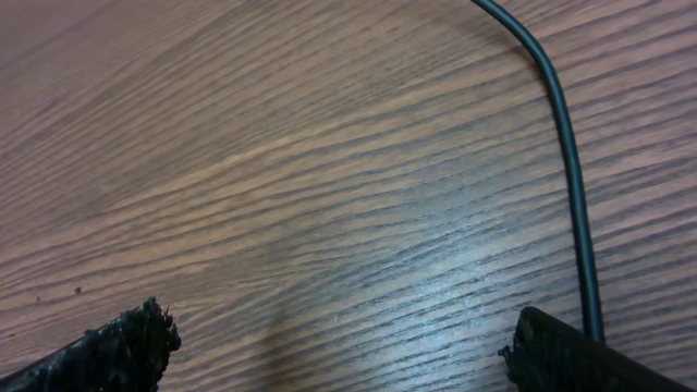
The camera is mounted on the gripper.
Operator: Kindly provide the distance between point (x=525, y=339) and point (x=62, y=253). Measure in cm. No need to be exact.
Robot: distance from point (x=525, y=339) to point (x=62, y=253) is roughly 23 cm
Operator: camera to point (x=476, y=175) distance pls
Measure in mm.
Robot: Point (x=476, y=175) lies at roughly 135 mm from the camera.
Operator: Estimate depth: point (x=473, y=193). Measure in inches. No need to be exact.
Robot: The depth of point (x=473, y=193) is 5 in.
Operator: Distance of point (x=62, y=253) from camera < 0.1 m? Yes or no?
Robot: No.
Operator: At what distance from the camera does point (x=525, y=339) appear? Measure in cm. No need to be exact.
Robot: The estimated depth of point (x=525, y=339) from the camera is 9 cm.
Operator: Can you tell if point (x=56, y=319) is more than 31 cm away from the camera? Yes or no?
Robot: No.
